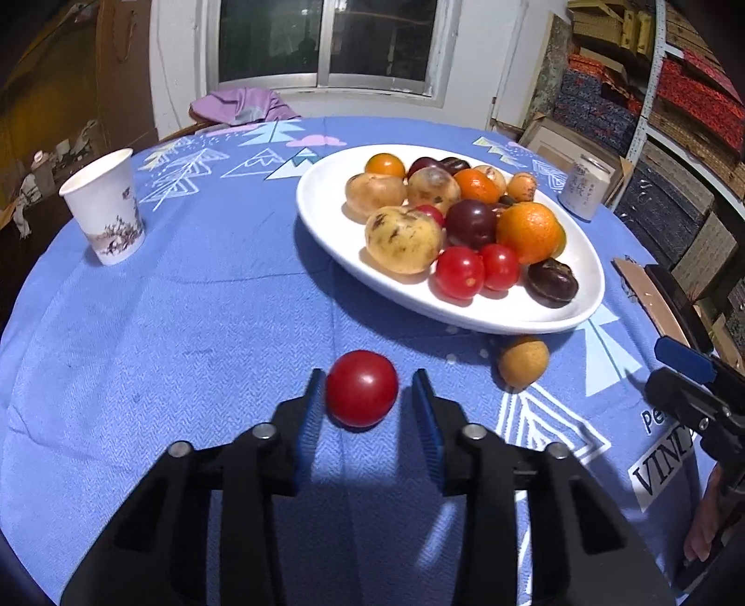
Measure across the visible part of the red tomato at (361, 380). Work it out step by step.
True size ≈ 3.4 cm
Opposite edges: (361, 349), (361, 429)
Size in the image = 429 - 349 = 80 px
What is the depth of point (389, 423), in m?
0.12
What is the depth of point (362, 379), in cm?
10.9
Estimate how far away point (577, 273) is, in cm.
19.4
